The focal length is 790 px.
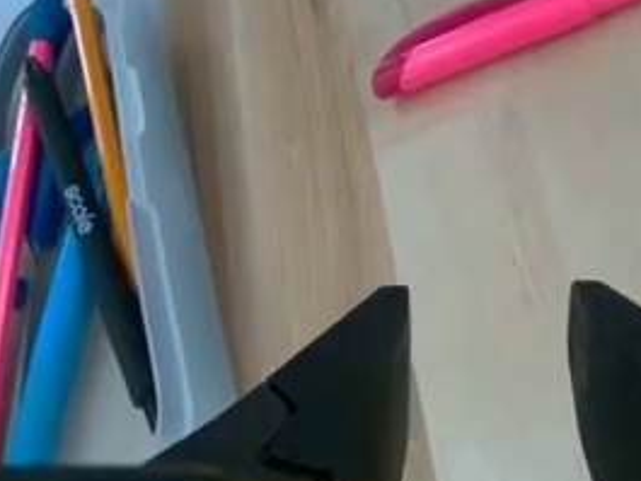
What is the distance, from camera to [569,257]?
7.20 inches

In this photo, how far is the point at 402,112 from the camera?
222mm

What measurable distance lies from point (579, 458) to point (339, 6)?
153 mm

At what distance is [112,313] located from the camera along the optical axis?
23.6 cm

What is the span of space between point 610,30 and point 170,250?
13.0 centimetres

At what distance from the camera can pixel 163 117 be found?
0.805 ft

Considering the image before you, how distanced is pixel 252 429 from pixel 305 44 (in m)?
0.198

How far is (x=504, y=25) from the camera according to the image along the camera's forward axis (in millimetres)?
200

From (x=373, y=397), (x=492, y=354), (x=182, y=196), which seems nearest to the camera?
(x=373, y=397)

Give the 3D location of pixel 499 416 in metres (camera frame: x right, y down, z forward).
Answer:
(0.042, 0.041, 0.183)

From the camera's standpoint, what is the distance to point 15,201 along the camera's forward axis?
27.7cm

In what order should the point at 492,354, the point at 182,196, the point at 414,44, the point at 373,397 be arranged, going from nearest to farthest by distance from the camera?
the point at 373,397 → the point at 492,354 → the point at 414,44 → the point at 182,196

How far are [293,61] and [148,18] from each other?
5.5 cm

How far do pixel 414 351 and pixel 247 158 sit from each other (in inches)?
3.43

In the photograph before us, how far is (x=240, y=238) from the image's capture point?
0.796 feet

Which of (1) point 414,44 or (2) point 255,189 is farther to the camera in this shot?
(2) point 255,189

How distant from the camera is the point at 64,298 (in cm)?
25.5

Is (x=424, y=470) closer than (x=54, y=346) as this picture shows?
Yes

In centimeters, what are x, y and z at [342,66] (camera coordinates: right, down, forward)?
(0.7, -5.4, 23.9)

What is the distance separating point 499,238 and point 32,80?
0.180 m

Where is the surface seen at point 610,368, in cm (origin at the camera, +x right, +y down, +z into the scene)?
(3.2, 1.4, 8.4)

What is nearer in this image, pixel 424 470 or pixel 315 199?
pixel 424 470

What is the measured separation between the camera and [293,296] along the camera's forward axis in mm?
226
